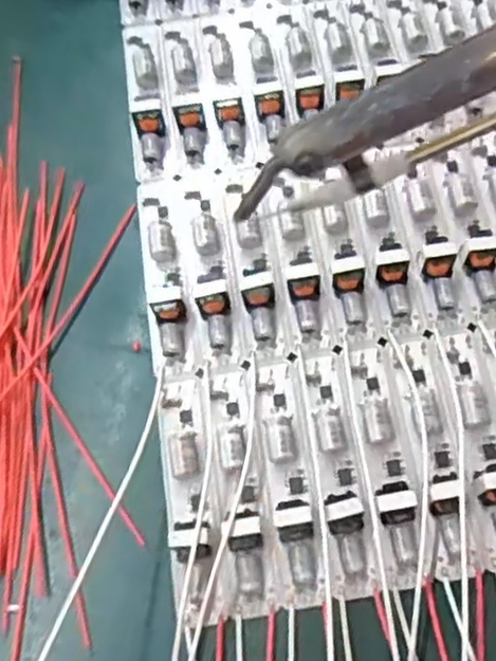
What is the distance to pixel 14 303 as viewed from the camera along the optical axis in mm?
256

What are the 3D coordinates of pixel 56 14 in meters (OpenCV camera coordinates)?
(-0.078, -0.130, 0.310)

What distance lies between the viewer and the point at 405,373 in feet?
0.763

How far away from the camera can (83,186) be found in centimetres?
27.5

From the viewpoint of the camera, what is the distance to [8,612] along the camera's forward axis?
0.719 ft

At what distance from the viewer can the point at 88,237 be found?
26.6 centimetres

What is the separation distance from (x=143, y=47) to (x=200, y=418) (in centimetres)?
15.3

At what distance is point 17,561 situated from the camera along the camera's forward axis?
22.6 centimetres

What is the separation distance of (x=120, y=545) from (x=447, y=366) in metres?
0.116

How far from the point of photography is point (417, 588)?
0.210 m

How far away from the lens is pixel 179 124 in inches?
10.76

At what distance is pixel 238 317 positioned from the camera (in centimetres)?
24.9

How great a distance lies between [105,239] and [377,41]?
12.8 centimetres

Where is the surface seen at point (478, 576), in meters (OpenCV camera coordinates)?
(0.067, 0.071, 0.209)

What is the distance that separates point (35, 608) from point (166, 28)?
0.219 meters

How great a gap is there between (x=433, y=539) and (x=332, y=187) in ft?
0.349

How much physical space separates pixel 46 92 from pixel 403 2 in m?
0.147

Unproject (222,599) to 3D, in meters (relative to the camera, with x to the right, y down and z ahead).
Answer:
(-0.007, 0.077, 0.216)
